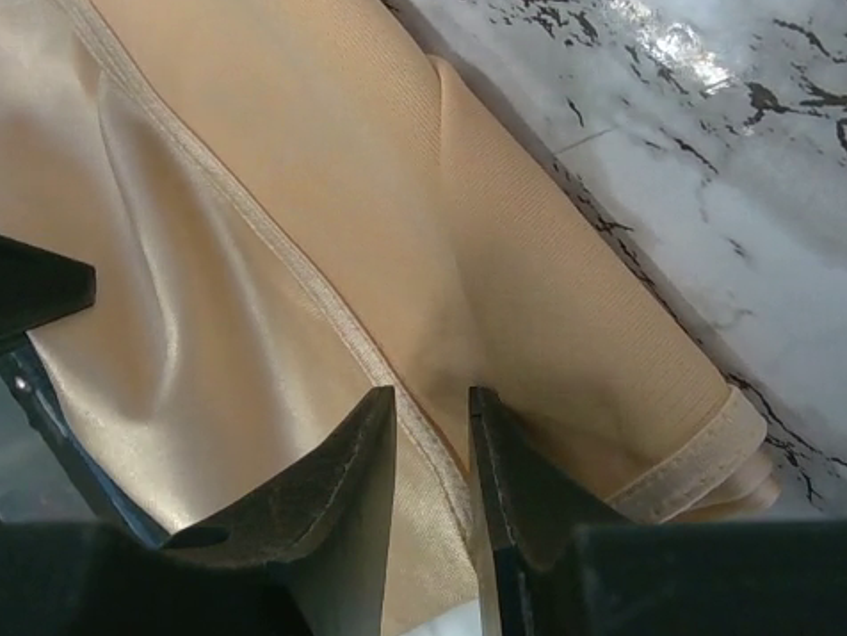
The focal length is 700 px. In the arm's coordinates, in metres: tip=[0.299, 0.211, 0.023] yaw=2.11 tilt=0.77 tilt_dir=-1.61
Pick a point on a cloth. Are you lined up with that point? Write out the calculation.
Cloth: at (164, 93)
Going straight down, the gripper lands at: (451, 390)
Gap right in the picture ≈ -0.090 m
Gap up in the picture ≈ 0.055 m
Picture right, in the arm's axes = (cos(yaw), sin(yaw)) = (cos(2.11), sin(2.11)) = (-0.513, 0.858)
Picture up, in the arm's axes = (-sin(yaw), cos(yaw)) = (-0.858, -0.513)
Move = gap right · picture right + gap up · picture up = -0.090 · (-0.513, 0.858) + 0.055 · (-0.858, -0.513) = (-0.001, -0.105) m
Target = tip + move = (0.299, 0.211) + (-0.001, -0.105) = (0.298, 0.106) m
Distance to move = √((-0.001)² + (-0.105)²) = 0.105 m
Lined up (within 0.02 m)? 0.105 ≥ 0.02, so no
